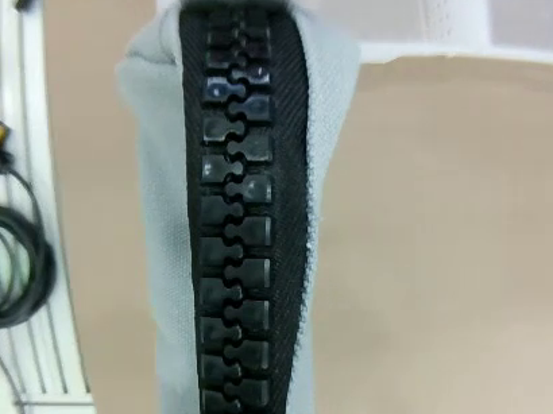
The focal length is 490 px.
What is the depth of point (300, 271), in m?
0.094
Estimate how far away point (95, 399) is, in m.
0.424
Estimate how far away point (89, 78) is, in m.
0.361
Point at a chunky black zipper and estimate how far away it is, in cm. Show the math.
Position in the image: (244, 60)
Edges: (193, 280), (304, 275)
Size in pixels = √((304 − 193)² + (280 − 275)²) = 111 px
Actual size ≈ 2.1 cm
Depth = focal length × actual size / size in pixels = 490 × 2.1 / 111 = 9.3 cm
